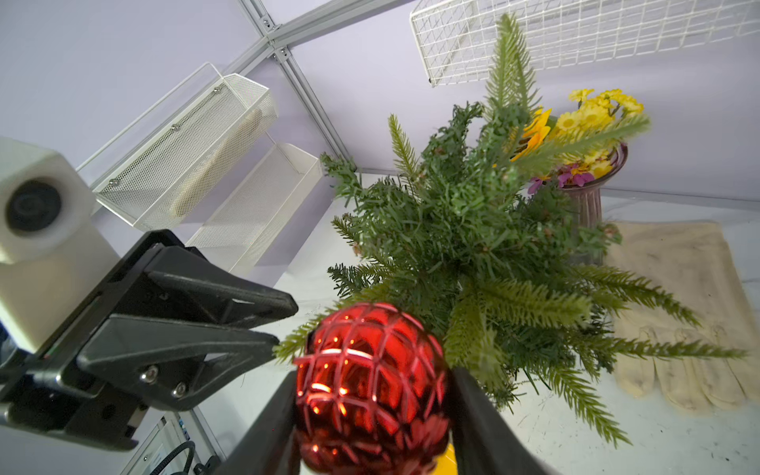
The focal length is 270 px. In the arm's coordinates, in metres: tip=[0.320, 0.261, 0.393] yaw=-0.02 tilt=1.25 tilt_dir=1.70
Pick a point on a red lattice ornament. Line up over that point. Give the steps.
Red lattice ornament: pixel (370, 418)
Spot straight below the gripper: (376, 385)
Error right in the image: about 0.010 m (measured in the arm's xy plane; from this camera angle, the point appears left of the landing spot)
Error up in the image: about -0.015 m
Image right, in the arm's axes = (cos(yaw), sin(yaw)) = (cos(-0.02), sin(-0.02)) = (1.000, -0.020)
Image up, in the arm's axes = (-sin(yaw), cos(yaw)) = (0.020, 1.000)
Move = error right * image right + error up * image up = 0.010 * (1.000, -0.020) + (-0.015) * (0.020, 1.000) = (0.010, -0.015) m
Target = tip + move = (0.320, 0.261) + (0.010, -0.015) = (0.330, 0.246) m
Distance to move = sqrt(0.010^2 + (-0.015)^2) = 0.018 m
Lined up before moving (within 0.02 m)? 0.018 < 0.02, so yes
